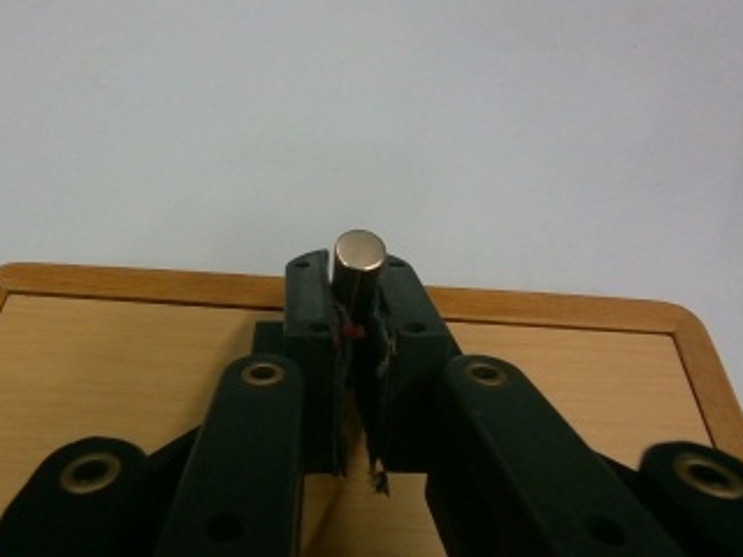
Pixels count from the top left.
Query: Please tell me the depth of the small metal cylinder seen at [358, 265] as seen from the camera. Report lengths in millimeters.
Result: Roughly 83 mm
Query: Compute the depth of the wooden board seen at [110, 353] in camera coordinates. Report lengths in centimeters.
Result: Roughly 10.1 cm
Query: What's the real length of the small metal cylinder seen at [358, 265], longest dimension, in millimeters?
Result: Roughly 16 mm
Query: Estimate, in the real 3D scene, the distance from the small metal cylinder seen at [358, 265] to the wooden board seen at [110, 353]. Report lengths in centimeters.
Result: Roughly 5.4 cm
